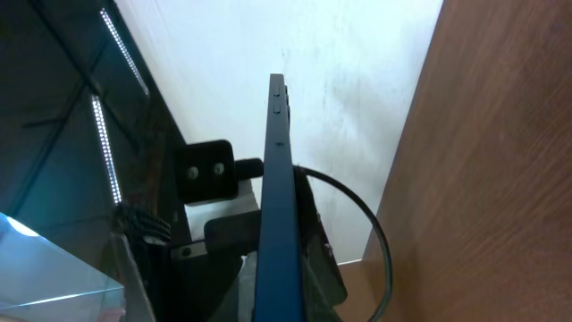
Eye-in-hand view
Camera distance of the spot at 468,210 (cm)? The camera is 38.4 cm from the spot at 468,210.
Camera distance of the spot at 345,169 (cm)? The camera is 61.2 cm from the spot at 345,169.
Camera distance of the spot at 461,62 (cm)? The camera is 35.2 cm from the spot at 461,62.
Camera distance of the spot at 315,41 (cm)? The camera is 38.2 cm from the spot at 315,41.
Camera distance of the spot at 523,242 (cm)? The camera is 30.1 cm from the spot at 523,242.
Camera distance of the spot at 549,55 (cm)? The camera is 24.3 cm from the spot at 549,55.
